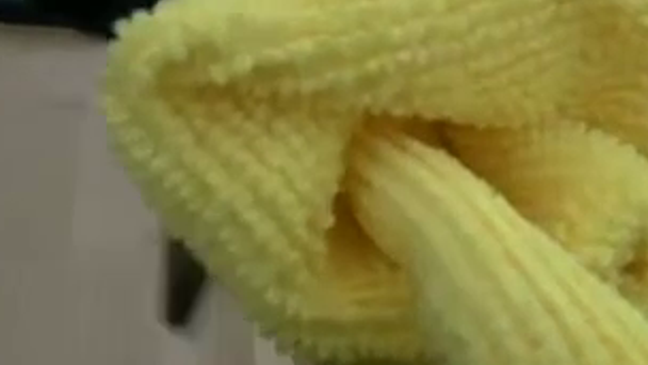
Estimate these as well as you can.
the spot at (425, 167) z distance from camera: 0.07m
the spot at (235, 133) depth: 0.07m
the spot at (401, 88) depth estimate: 0.07m
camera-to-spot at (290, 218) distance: 0.07m
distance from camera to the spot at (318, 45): 0.07m
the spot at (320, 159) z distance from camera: 0.07m
